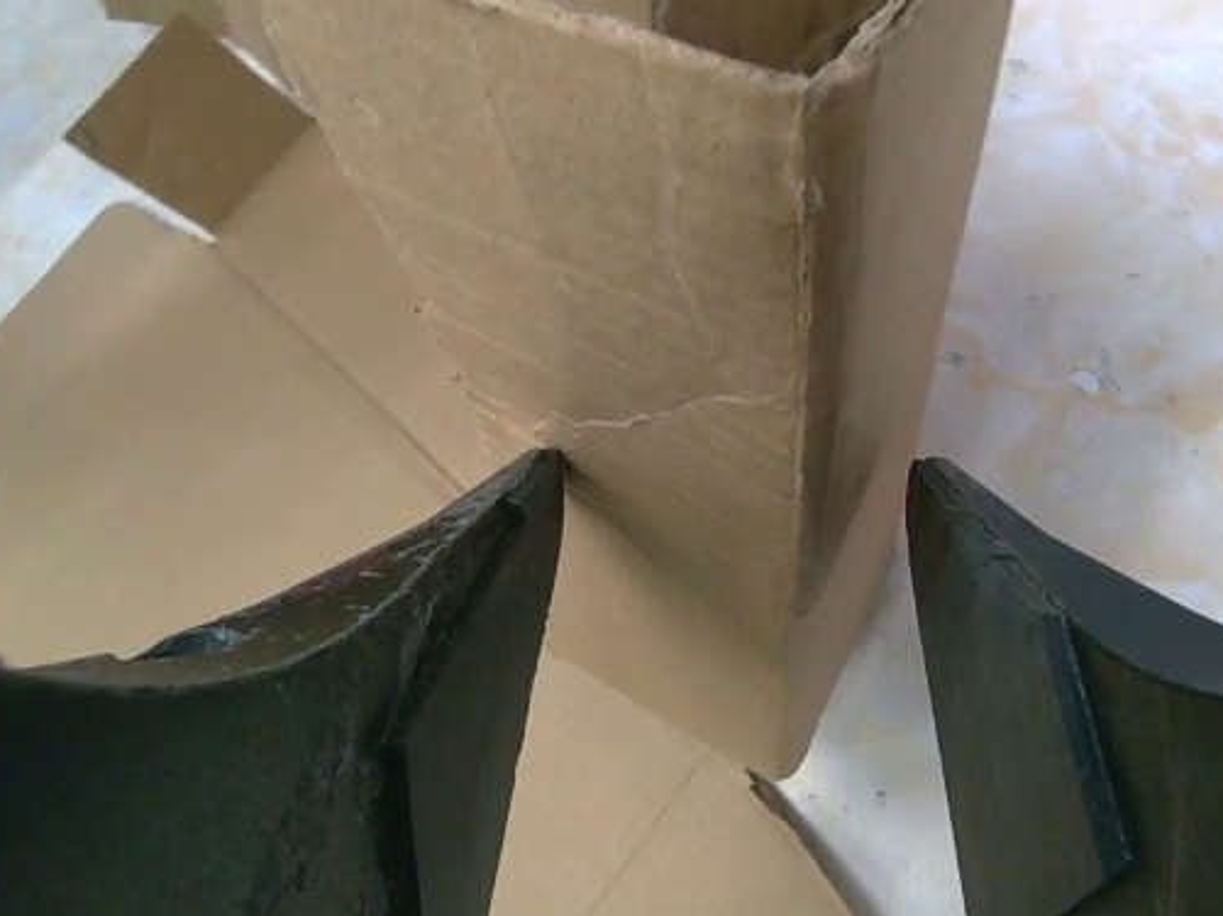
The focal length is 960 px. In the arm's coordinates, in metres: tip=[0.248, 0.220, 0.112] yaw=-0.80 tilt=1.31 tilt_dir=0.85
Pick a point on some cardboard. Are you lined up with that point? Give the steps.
Cardboard: pixel (189, 436)
Where the gripper would land if lowered straight down: (725, 489)
Offset right in the picture ≈ -0.212 m
Offset up in the picture ≈ 0.062 m
Picture right, in the arm's axes = (cos(yaw), sin(yaw)) = (cos(-0.80), sin(-0.80)) = (0.697, -0.717)
Picture up, in the arm's axes = (-sin(yaw), cos(yaw)) = (0.717, 0.697)
Move = offset right * picture right + offset up * picture up = -0.212 * (0.697, -0.717) + 0.062 * (0.717, 0.697) = (-0.103, 0.195) m
Goal = tip + move = (0.248, 0.220) + (-0.103, 0.195) = (0.145, 0.415) m
Distance to move = sqrt((-0.103)^2 + 0.195^2) = 0.221 m
Lined up (within 0.02 m)? 0.221 >= 0.02, so no
